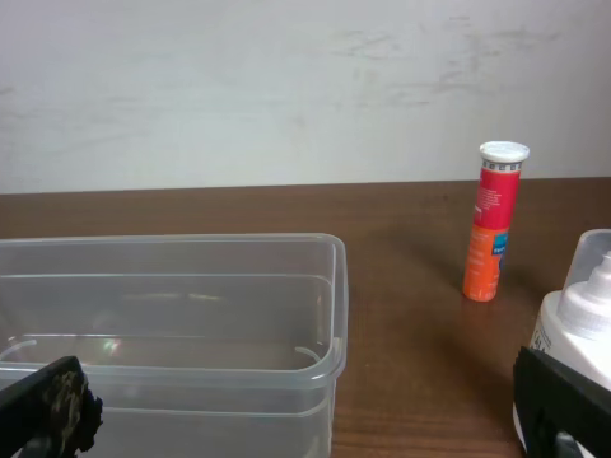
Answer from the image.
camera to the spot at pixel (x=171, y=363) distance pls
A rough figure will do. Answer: Around 13in.
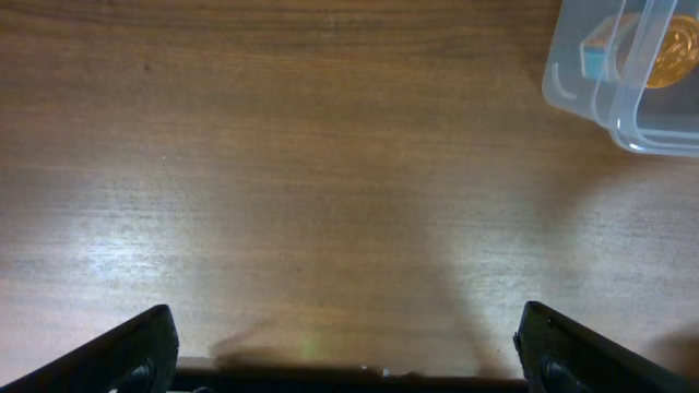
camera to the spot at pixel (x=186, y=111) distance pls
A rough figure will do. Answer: Around 10in.
